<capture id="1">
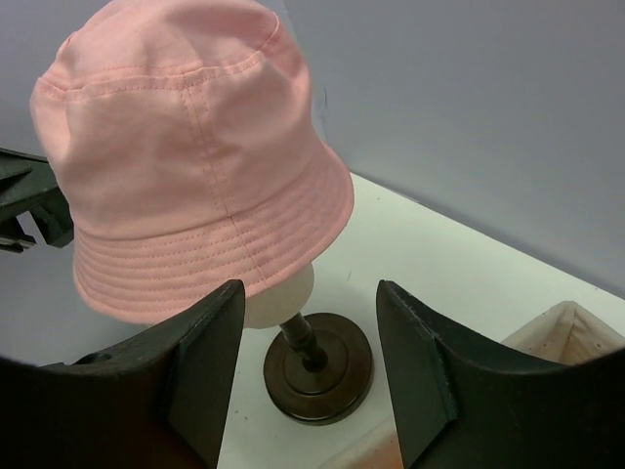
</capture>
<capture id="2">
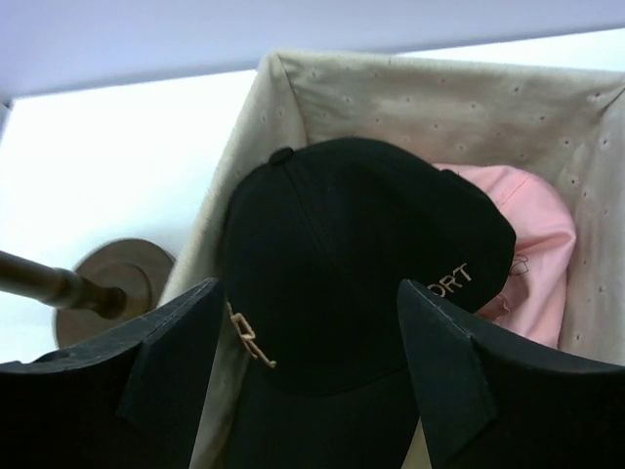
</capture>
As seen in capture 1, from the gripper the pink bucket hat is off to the left.
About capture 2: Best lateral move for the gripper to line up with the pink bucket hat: right.
